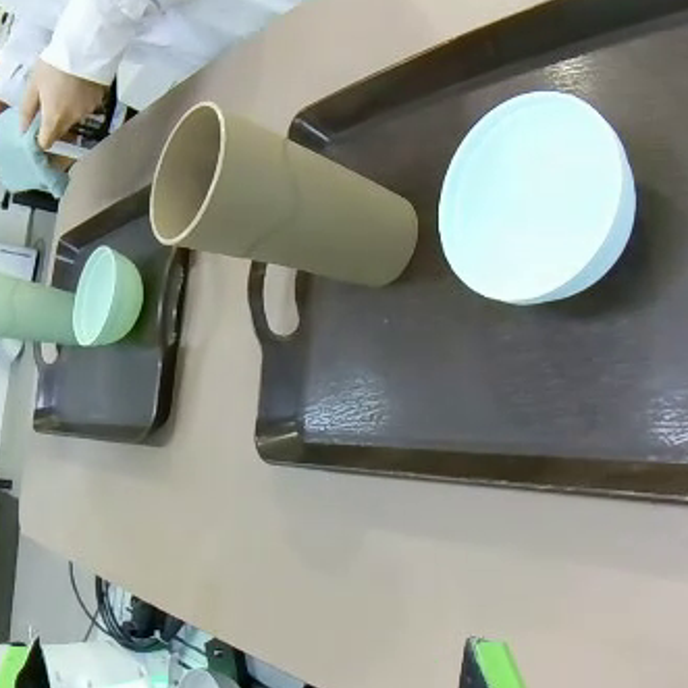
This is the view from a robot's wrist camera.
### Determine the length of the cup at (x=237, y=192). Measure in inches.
approx. 6.8 inches

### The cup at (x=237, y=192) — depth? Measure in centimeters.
approx. 39.1 centimeters

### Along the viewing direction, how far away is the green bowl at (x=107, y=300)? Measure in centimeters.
approx. 80.6 centimeters

